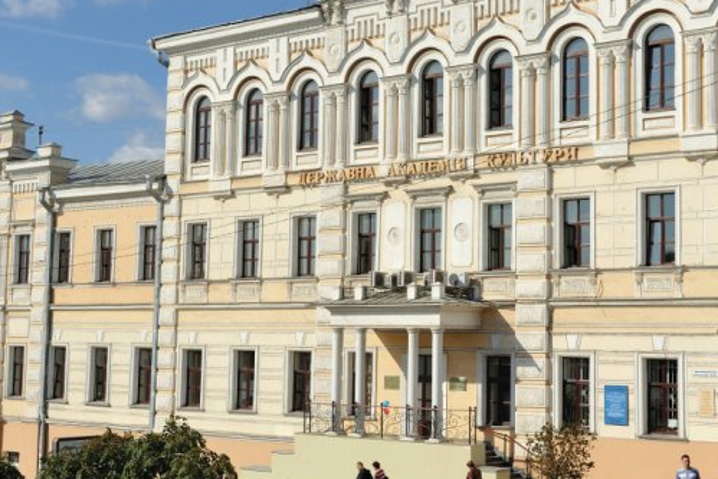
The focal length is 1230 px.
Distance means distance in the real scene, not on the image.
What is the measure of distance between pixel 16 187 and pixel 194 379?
38.2ft

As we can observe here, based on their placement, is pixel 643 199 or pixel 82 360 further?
pixel 82 360

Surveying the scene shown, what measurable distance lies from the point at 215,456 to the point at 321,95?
744 inches

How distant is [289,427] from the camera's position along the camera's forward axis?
3676 centimetres

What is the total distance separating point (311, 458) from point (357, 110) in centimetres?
1014

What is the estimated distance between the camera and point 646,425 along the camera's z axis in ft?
97.8

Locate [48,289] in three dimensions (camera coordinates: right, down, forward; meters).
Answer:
(-11.09, 1.79, 44.34)

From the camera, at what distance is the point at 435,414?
32604mm

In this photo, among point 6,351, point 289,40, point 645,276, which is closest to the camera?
point 645,276

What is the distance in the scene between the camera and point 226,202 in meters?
39.2

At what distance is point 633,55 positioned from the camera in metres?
30.5

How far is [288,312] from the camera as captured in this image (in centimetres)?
3721

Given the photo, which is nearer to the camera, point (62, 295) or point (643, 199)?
point (643, 199)

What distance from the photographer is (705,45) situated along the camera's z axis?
29.2 meters

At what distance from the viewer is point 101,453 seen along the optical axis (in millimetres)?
21848

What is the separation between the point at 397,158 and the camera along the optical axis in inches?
1368

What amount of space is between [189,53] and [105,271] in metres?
8.24

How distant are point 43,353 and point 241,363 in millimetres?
9264

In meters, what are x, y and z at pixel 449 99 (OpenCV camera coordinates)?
(2.50, -3.84, 33.70)

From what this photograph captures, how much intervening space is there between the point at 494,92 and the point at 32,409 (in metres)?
21.4

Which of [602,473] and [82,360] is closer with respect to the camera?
[602,473]

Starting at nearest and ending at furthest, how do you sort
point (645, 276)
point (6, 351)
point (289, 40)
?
point (645, 276)
point (289, 40)
point (6, 351)

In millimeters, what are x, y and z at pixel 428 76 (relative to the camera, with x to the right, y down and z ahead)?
(1957, -4605, 34667)
